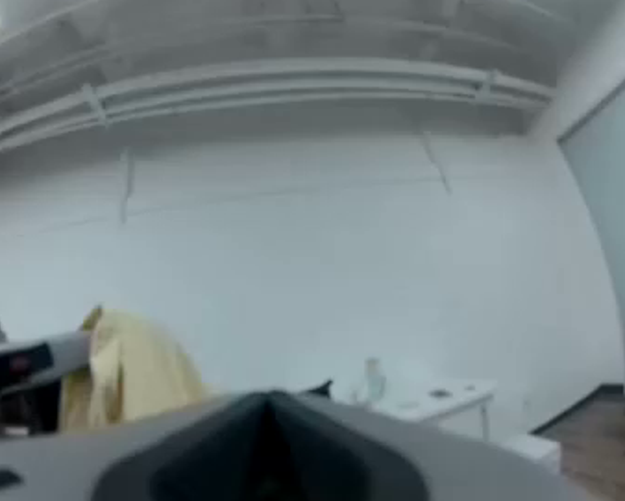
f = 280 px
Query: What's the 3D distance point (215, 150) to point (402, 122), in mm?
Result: 1603
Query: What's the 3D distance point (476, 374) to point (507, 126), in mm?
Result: 2442
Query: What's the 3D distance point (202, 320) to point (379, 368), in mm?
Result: 1083
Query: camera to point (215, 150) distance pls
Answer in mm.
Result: 2001
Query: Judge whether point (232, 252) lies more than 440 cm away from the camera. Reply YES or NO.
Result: NO
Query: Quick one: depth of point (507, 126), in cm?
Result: 257.2
